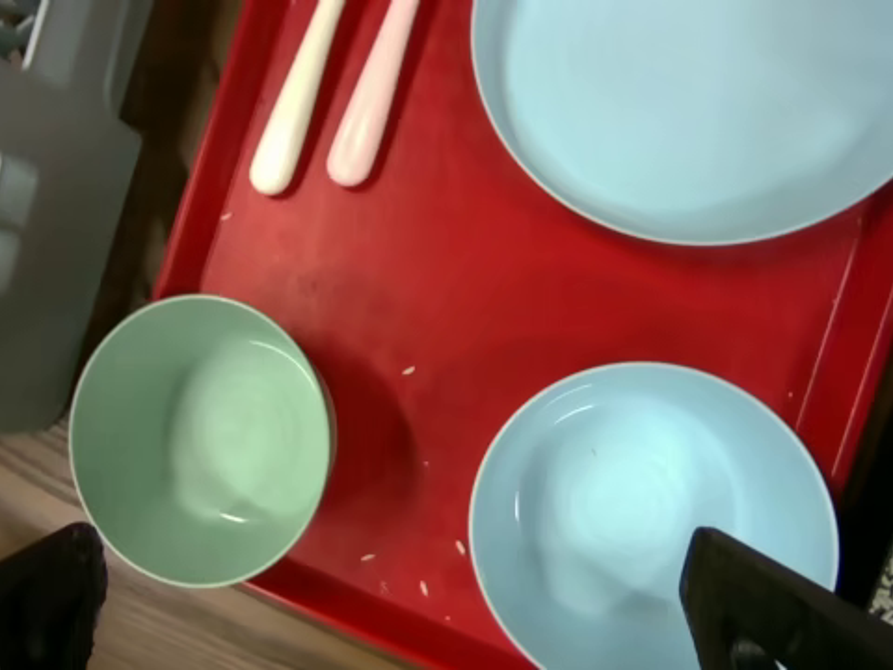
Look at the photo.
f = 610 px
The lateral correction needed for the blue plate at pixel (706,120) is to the right.
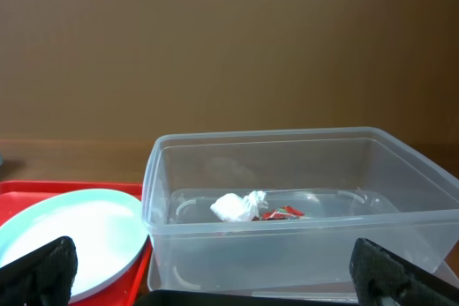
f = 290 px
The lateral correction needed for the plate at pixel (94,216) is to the left.
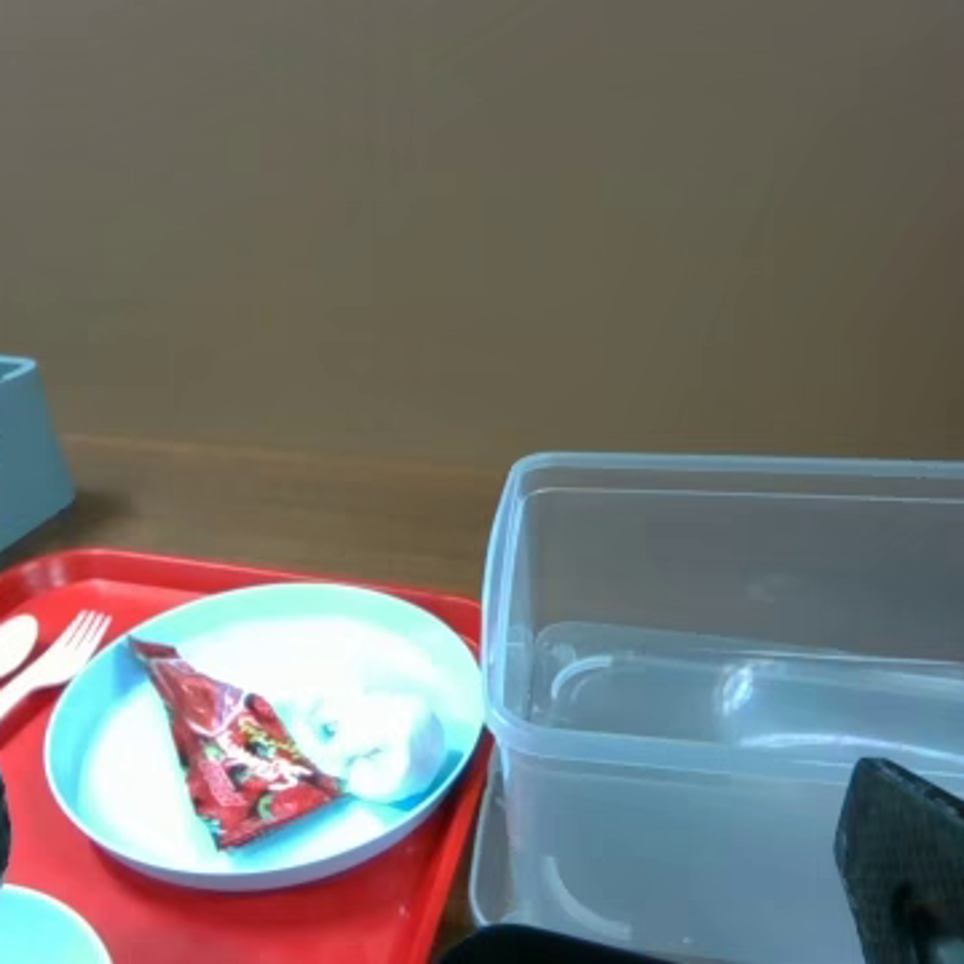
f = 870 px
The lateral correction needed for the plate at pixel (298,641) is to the left.
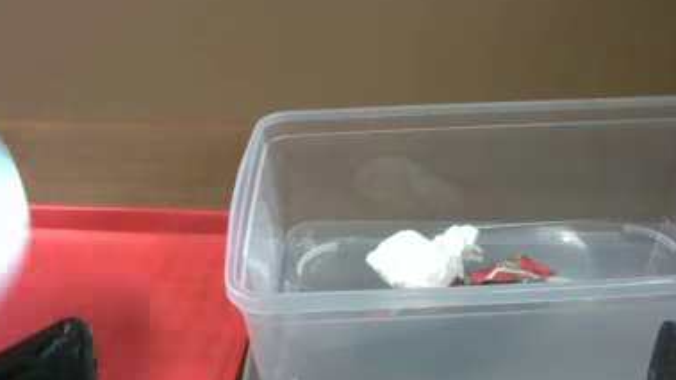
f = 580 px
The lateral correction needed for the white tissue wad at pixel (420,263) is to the right.
